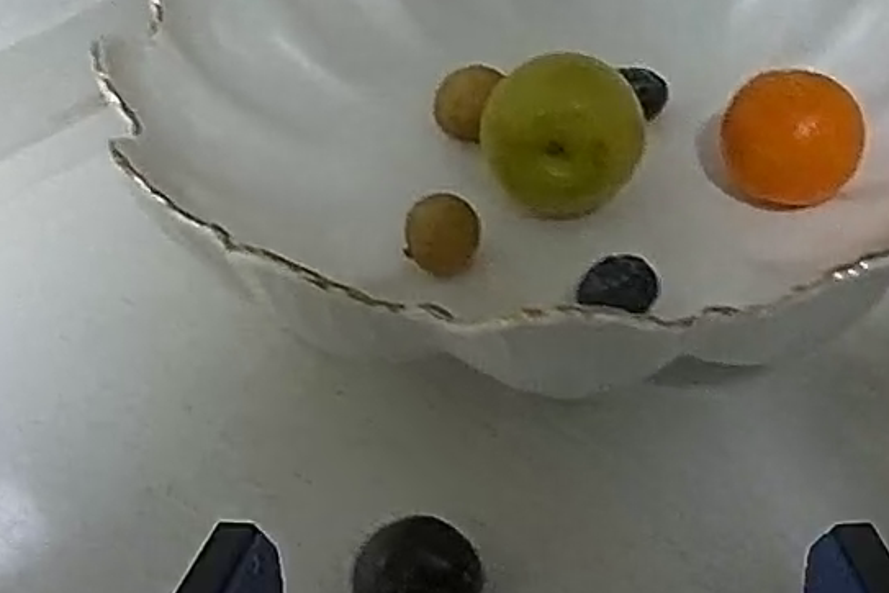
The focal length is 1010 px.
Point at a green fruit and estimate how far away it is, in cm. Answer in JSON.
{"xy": [557, 125], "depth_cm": 28.3}
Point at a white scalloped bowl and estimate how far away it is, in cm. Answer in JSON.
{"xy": [275, 87], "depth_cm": 34.2}
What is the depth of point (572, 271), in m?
0.292
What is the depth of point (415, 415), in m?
0.267
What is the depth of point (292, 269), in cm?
20.1
